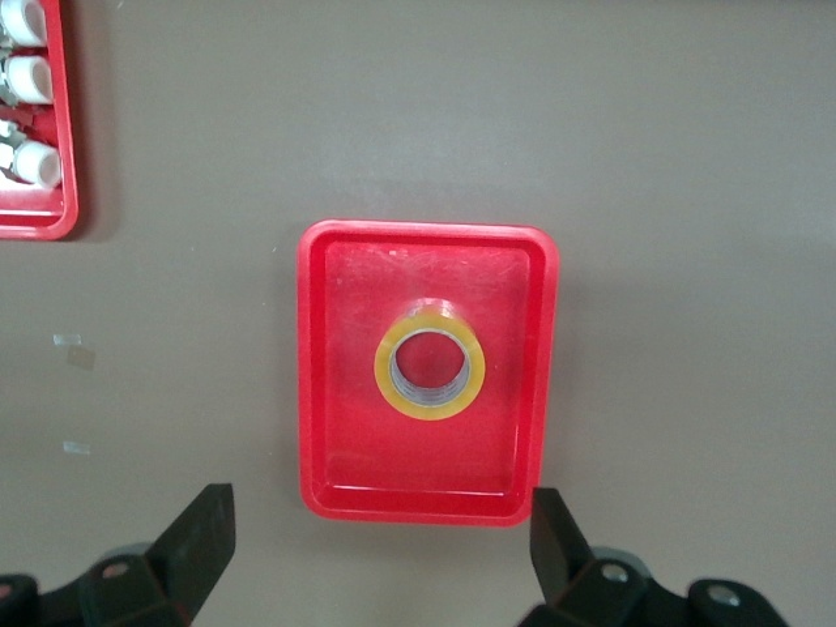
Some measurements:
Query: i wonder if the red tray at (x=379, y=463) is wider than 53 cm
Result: No
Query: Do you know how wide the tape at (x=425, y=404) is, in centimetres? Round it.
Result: About 11 cm
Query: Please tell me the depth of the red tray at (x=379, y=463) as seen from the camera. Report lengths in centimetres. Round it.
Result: About 59 cm
